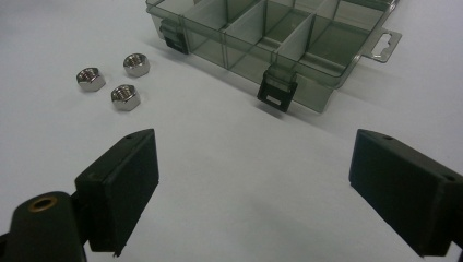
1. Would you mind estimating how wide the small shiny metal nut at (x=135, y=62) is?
2.3 centimeters wide.
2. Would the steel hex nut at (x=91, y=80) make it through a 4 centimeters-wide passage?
Yep.
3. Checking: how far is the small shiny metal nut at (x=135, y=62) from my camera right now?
The camera is 23.2 centimeters from the small shiny metal nut at (x=135, y=62).
